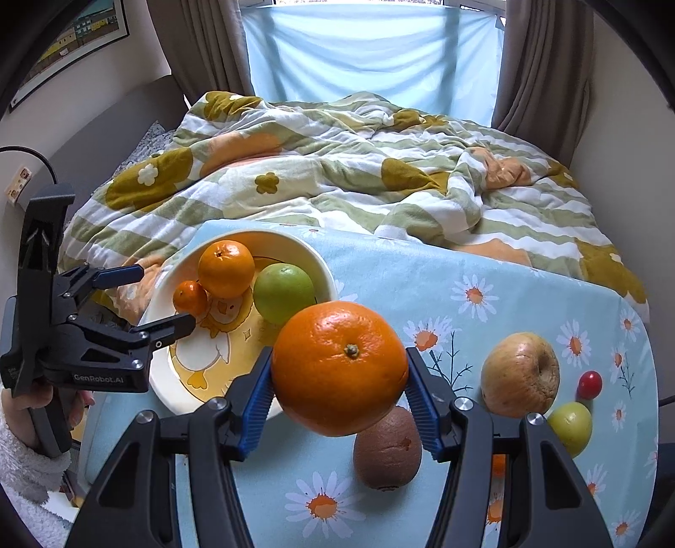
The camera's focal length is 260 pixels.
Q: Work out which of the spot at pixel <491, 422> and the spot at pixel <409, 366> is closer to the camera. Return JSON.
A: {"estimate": "spot at pixel <491, 422>"}
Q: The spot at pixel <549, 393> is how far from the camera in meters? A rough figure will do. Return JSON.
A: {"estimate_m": 0.13}
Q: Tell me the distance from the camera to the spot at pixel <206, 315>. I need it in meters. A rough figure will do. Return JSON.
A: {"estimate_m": 0.24}
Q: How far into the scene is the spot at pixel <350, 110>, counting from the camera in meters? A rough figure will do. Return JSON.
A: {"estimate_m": 0.87}
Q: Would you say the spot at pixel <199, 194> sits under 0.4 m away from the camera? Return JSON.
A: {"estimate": false}
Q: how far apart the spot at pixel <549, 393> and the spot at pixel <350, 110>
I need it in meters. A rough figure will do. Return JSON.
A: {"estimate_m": 1.10}
